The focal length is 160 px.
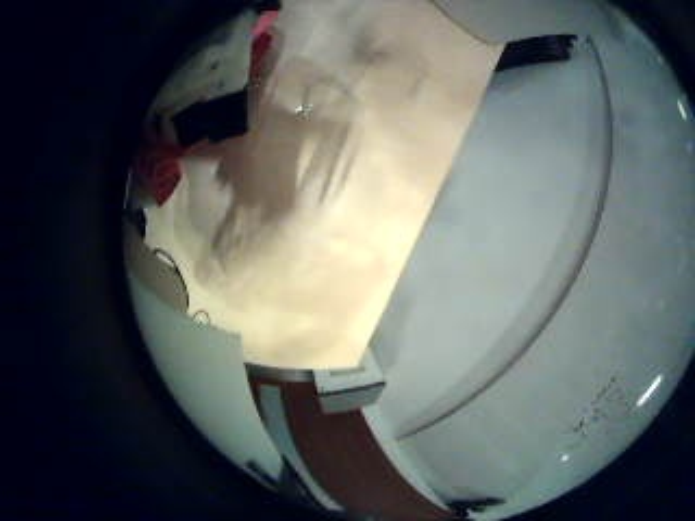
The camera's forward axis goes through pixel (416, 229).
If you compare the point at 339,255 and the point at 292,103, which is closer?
the point at 292,103

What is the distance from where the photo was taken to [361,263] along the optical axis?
167 mm

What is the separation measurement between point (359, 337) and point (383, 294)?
0.292ft

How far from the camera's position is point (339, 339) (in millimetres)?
190

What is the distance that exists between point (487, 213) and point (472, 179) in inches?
6.82

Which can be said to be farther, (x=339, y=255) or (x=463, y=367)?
(x=463, y=367)

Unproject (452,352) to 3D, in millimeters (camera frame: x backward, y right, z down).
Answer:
(-557, 147, 504)

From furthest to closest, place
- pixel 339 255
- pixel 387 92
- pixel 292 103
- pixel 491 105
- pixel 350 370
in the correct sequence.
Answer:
pixel 350 370, pixel 491 105, pixel 339 255, pixel 387 92, pixel 292 103

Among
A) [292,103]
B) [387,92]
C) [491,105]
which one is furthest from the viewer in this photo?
[491,105]

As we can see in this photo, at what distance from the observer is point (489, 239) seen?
1.827 feet

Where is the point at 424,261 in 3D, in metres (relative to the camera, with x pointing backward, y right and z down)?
(-0.771, 0.038, 0.154)

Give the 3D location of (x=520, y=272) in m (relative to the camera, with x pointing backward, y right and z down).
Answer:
(-0.459, 0.332, 0.138)

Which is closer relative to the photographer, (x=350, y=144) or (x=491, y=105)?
(x=350, y=144)

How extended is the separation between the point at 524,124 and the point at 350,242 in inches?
28.97

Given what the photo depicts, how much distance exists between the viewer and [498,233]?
0.538 meters

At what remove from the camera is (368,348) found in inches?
35.21

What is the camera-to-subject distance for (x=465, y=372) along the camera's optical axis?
1.615 feet

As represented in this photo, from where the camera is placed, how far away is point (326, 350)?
185mm

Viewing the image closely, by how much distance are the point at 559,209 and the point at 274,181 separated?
0.627m

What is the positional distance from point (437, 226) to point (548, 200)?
0.465 metres

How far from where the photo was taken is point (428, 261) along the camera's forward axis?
29.62 inches

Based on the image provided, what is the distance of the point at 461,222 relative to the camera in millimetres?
659

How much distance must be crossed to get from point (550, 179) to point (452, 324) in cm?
64.5
